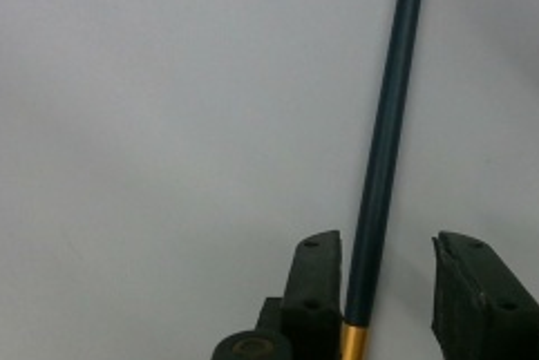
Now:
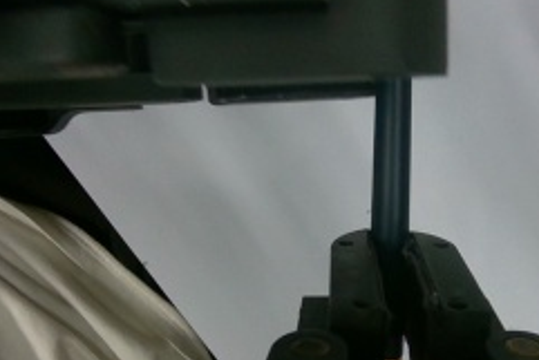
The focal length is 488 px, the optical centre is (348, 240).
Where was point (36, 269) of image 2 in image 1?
out of view
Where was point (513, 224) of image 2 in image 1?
hidden
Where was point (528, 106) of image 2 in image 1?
[506, 136]
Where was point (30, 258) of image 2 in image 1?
out of view
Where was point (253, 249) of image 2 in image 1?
out of view
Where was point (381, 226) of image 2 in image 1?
on the gripper
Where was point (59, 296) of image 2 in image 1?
out of view
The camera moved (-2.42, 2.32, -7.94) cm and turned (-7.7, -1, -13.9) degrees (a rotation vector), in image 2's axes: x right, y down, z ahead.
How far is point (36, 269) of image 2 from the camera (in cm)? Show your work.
In image 1: out of view, so can't triangulate
Depth by eye ≈ 28.1 cm
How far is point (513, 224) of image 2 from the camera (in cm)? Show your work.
In image 1: hidden, so can't triangulate
Depth by eye ≈ 21.9 cm
